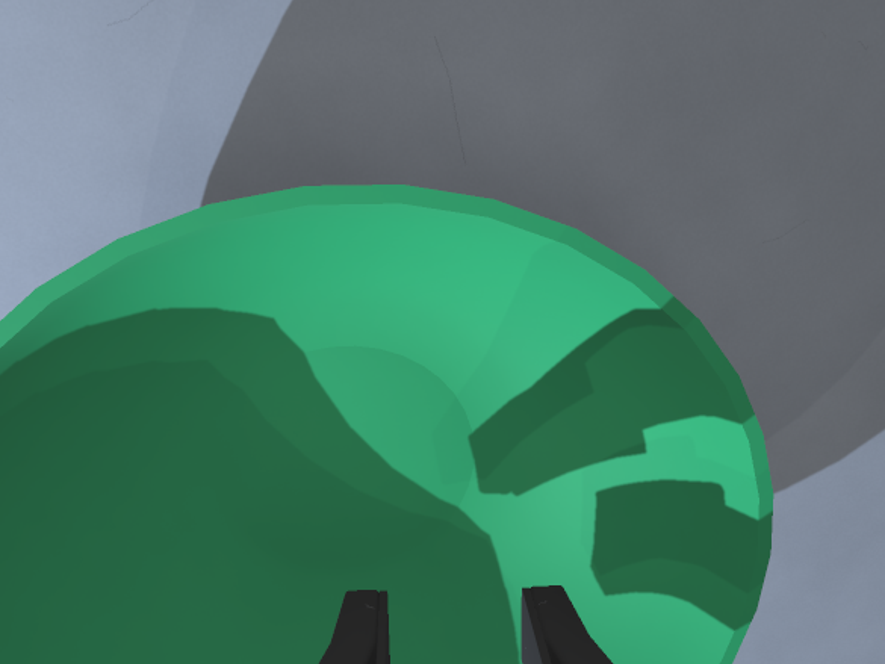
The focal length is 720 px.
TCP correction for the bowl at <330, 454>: 3.2 cm left; 3.6 cm up
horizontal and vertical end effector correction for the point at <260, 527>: 5.1 cm left; 1.4 cm up
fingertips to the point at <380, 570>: 3.3 cm
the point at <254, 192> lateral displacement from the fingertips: 4.7 cm left
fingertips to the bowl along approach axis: 2.0 cm
